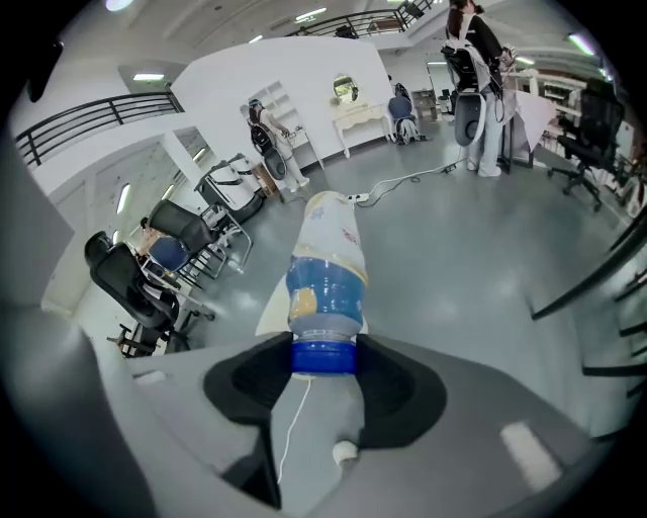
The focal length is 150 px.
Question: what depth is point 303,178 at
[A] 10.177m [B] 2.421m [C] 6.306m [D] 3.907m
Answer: B

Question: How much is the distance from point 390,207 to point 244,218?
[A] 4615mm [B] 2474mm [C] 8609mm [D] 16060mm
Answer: B

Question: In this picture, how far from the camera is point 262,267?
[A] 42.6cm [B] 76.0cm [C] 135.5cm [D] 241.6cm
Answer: C

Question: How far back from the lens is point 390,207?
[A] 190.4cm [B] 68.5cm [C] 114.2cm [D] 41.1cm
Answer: C

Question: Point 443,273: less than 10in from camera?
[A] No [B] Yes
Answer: A

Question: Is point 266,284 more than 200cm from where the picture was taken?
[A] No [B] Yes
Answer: A

